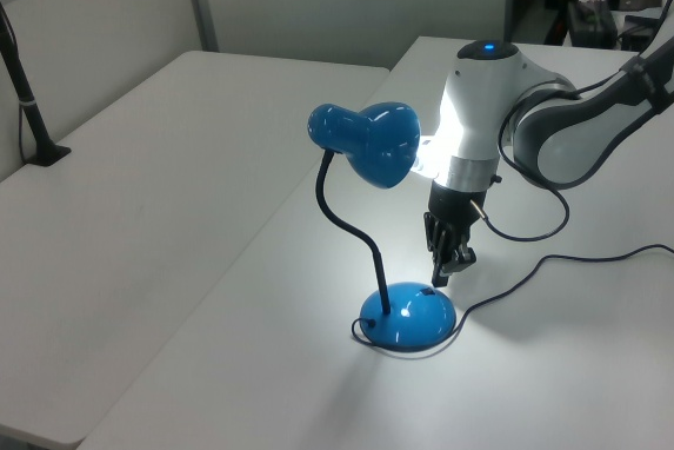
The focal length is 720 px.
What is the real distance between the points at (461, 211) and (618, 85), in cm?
25.7
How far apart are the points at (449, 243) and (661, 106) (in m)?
0.32
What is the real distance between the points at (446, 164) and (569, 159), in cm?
16.8
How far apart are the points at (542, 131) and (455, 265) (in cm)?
24.5
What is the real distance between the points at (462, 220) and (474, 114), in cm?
15.5
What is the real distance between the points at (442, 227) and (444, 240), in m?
0.02
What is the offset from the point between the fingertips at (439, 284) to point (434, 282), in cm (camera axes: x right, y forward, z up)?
-0.8, -1.4, 0.4
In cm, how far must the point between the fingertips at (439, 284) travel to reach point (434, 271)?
2.8
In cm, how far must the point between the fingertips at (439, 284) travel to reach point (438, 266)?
4.4
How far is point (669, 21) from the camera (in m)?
0.77
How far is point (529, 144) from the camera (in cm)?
79.8
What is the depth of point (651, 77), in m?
0.76
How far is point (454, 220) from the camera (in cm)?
94.4
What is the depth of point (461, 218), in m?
0.94
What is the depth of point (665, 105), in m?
0.78
